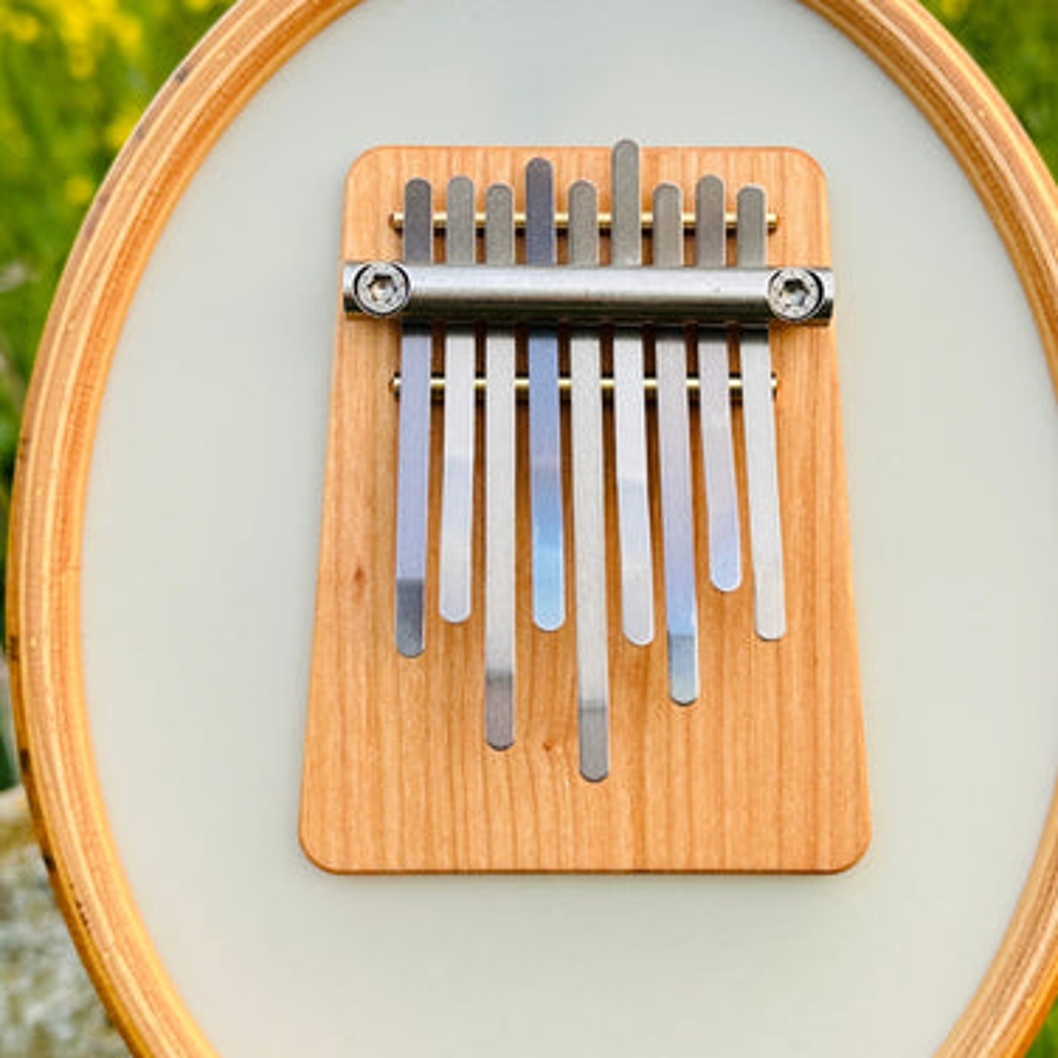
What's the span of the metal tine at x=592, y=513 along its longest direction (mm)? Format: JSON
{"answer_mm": 91}
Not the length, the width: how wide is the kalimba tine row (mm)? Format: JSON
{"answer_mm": 57}
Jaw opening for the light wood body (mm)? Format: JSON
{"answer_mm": 83}
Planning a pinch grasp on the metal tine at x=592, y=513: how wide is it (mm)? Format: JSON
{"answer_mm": 4}
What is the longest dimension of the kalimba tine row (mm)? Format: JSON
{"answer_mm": 97}
